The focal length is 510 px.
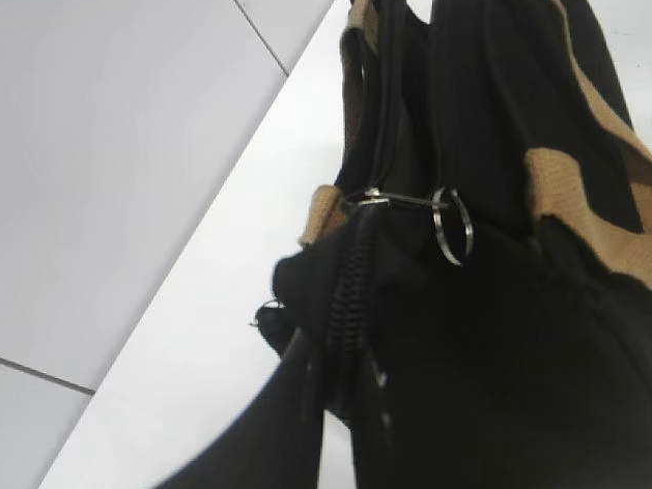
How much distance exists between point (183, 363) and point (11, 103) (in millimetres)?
222

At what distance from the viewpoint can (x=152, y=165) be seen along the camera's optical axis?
461mm

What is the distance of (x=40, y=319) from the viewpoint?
1.475ft

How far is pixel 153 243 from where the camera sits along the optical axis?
0.480 m

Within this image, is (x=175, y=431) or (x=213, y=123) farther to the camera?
(x=213, y=123)

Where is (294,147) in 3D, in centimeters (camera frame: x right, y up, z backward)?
(-2.7, 8.3, -43.1)

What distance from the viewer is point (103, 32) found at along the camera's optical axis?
0.385 metres

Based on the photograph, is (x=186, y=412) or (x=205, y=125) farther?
(x=205, y=125)

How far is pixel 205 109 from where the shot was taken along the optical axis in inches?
18.78

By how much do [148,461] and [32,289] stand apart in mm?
186

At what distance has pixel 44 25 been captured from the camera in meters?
0.357

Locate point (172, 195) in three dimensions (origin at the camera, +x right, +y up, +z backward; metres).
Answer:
(-0.146, 0.047, -0.486)

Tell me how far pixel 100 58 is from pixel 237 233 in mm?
170

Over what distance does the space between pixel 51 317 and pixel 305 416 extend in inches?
17.50

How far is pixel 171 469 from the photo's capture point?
0.349m

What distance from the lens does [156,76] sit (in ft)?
1.405

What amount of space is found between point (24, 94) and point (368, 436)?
39.0 centimetres

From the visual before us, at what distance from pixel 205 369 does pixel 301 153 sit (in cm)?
18.6

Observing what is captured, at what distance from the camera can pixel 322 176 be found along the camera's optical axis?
0.404 metres

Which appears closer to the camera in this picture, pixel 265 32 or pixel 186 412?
pixel 186 412

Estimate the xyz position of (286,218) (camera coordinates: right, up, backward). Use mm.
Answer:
(-31, 21, -401)
